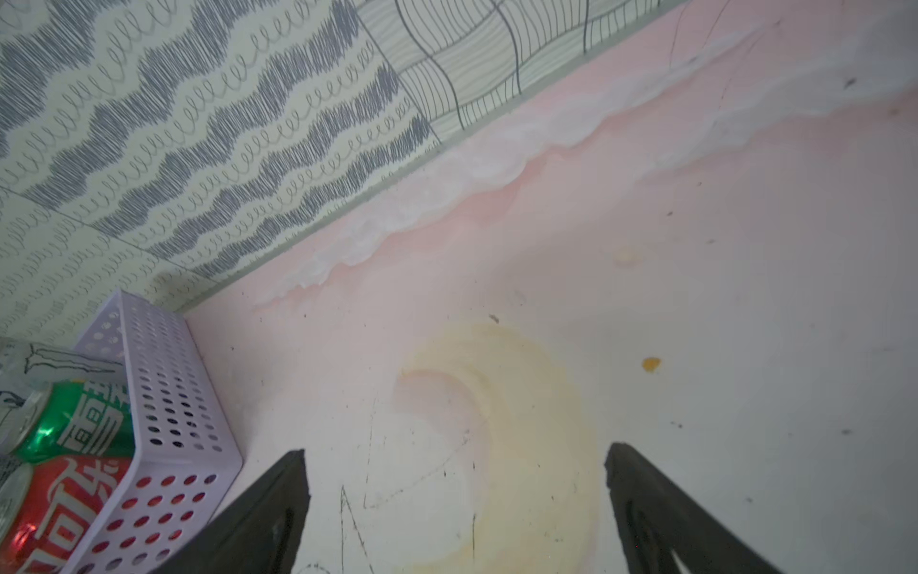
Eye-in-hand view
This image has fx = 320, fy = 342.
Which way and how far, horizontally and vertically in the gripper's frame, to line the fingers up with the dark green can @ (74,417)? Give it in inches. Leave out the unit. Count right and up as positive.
[-12.6, -5.0]
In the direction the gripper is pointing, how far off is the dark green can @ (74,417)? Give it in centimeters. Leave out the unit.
12.8
